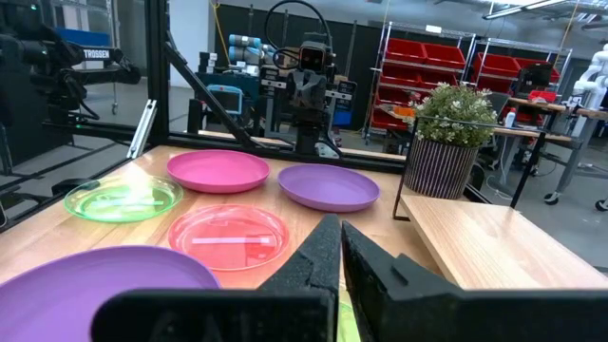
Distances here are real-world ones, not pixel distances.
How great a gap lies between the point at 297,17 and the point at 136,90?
218.7 cm

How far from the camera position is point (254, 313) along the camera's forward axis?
1.44 inches

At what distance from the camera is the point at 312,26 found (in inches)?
136.38

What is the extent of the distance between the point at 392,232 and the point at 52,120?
80.0 cm

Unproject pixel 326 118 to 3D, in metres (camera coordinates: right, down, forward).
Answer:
(0.049, -0.126, 0.714)

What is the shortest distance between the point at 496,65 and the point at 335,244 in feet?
13.927

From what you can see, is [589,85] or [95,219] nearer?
[95,219]

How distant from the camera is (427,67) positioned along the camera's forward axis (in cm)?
357.2

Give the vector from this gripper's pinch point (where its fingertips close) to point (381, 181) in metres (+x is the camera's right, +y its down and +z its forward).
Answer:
(0.158, 0.001, 0.573)

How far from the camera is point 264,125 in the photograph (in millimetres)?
2855

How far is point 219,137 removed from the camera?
0.789 m

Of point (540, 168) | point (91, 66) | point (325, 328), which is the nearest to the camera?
point (325, 328)

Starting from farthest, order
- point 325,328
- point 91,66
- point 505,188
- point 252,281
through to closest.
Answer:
point 505,188 → point 91,66 → point 252,281 → point 325,328

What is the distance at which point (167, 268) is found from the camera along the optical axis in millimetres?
323

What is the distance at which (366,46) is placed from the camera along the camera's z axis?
367.5 cm

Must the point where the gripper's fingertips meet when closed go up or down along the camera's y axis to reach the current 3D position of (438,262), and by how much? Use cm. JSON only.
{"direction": "down", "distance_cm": 8.5}

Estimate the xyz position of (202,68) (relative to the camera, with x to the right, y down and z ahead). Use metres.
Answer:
(-0.836, -0.852, 2.521)

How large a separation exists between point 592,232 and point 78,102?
10.864 ft

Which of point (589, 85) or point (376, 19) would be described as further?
point (376, 19)

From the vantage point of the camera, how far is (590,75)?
96.48 inches

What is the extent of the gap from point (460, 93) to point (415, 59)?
3.331 meters

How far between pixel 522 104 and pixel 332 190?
347.0cm

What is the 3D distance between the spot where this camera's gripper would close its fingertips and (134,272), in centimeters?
29.2

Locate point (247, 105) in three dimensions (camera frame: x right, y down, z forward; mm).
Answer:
(-497, -580, 2672)

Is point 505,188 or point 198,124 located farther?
point 505,188

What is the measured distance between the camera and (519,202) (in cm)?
281.1

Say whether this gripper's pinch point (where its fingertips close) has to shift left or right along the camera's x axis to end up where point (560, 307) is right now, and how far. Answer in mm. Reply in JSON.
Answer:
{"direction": "right", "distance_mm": 19}
